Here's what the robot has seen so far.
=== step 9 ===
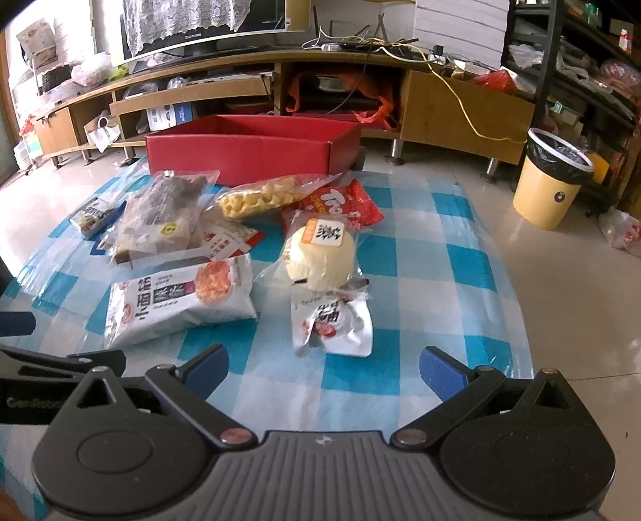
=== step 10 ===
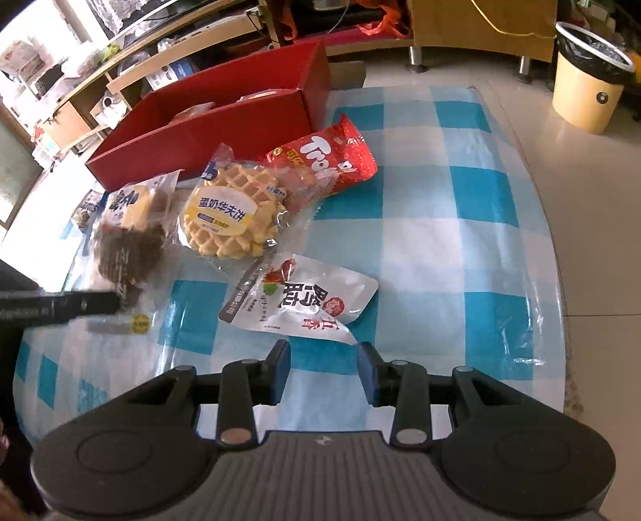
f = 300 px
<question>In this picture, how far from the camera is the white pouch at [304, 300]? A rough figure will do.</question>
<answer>182 millimetres.</answer>
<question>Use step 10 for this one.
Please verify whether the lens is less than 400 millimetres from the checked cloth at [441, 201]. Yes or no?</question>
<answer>Yes.</answer>
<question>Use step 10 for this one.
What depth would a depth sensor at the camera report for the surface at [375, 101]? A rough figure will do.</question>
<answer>293 millimetres.</answer>
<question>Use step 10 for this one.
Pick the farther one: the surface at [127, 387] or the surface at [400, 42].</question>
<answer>The surface at [400, 42].</answer>
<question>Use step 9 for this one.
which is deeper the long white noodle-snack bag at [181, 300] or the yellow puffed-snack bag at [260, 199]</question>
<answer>The yellow puffed-snack bag.</answer>
